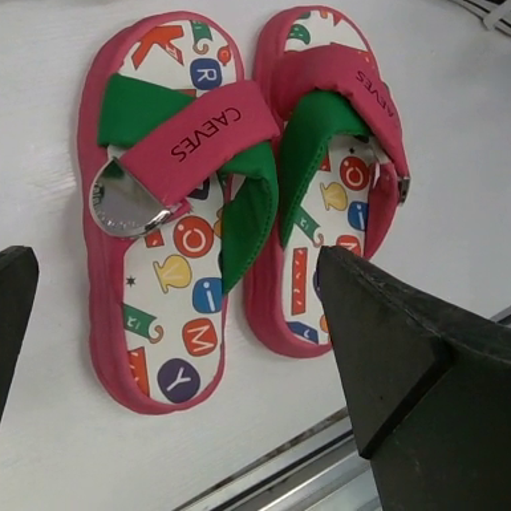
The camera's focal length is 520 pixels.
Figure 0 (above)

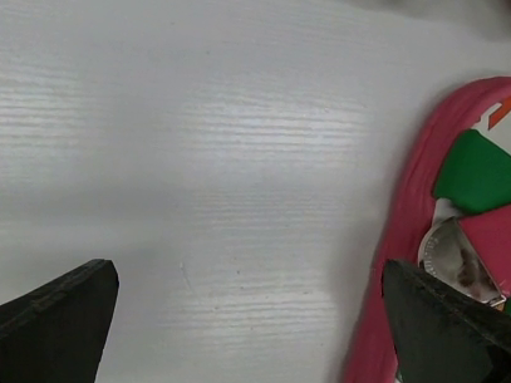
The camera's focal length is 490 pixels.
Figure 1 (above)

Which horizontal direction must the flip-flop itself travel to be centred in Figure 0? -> Right.
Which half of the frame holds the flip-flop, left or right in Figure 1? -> Right.
